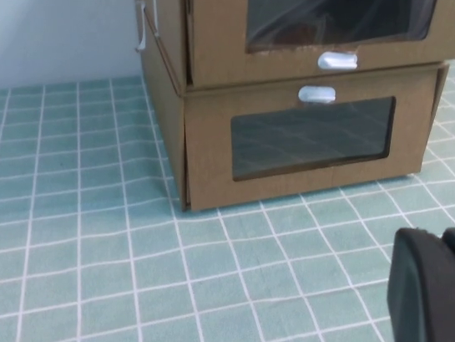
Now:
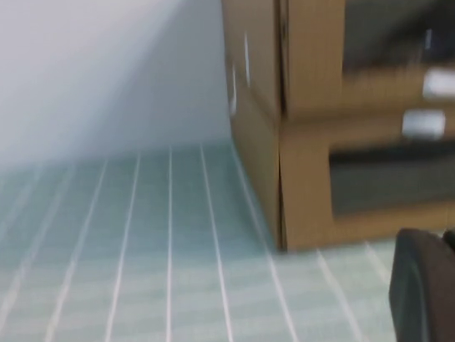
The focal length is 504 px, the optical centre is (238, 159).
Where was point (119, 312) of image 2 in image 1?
[28, 275]
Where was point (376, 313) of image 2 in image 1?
[265, 271]
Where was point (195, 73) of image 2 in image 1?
[101, 3]
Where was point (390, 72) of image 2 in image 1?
[289, 51]
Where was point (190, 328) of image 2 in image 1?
[98, 290]
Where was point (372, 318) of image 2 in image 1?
[261, 275]
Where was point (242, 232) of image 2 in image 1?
[149, 186]
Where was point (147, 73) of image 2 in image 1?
[47, 2]
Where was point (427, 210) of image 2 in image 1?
[317, 168]
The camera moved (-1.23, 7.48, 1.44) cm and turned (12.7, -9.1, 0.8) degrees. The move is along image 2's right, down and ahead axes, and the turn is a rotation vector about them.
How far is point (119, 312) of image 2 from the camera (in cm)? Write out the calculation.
Same point in image 1: (28, 275)
Lens distortion: small
Corrected for the turn = (28, 275) rotated by (-12.7, 9.1, -0.8) degrees = (107, 394)
Parallax in y = 394 - 312 = 82 px
Pixels from centre = 394 - 159 = 235 px
Depth = (focal length × move down - pixels from centre × move ahead) / parallax = (504 × 7.48 - 235 × 1.44) / 82 = (3769.92 - 338.4) / 82 = 3431.52 / 82 = 41.8 cm
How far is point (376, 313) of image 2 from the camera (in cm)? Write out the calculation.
Same point in image 1: (265, 271)
Lens distortion: small
Corrected for the turn = (265, 271) rotated by (-12.7, 9.1, -0.8) degrees = (355, 400)
Parallax in y = 400 - 313 = 87 px
Pixels from centre = 400 - 159 = 241 px
Depth = (focal length × move down - pixels from centre × move ahead) / parallax = (504 × 7.48 - 241 × 1.44) / 87 = (3769.92 - 347.04) / 87 = 3422.88 / 87 = 39.3 cm
